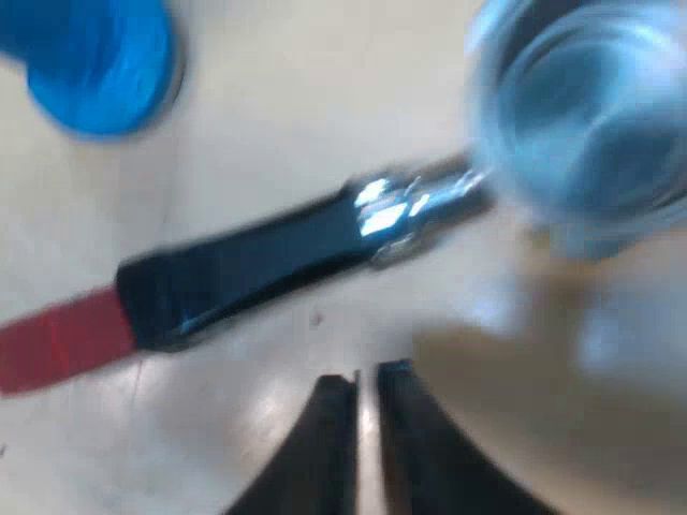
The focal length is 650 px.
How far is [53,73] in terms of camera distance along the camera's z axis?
0.583 ft

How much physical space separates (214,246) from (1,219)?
3.68 inches

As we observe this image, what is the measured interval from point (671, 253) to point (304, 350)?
0.103 metres

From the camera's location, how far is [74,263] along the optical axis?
0.215 metres

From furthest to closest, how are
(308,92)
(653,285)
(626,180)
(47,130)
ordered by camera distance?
(47,130), (308,92), (653,285), (626,180)

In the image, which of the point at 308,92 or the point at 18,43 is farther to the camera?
the point at 308,92

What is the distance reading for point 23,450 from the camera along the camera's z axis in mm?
218

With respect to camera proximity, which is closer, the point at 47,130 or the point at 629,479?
the point at 629,479

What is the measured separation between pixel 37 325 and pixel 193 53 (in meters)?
0.094

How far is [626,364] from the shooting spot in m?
0.173

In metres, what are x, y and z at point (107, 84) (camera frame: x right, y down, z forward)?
(-0.070, -0.053, 0.190)

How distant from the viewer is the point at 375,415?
18.9 centimetres

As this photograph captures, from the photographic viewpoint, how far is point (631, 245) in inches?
6.77

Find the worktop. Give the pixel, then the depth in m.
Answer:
[322, 140], 0.193 m

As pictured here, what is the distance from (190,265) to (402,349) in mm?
63

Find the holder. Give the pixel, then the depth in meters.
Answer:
(247, 268), 0.174 meters

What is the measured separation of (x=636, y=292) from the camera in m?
0.172

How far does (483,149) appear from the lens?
0.462 feet

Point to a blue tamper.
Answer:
[97, 64]

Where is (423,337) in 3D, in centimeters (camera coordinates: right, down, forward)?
(2.0, 1.9, 18.6)
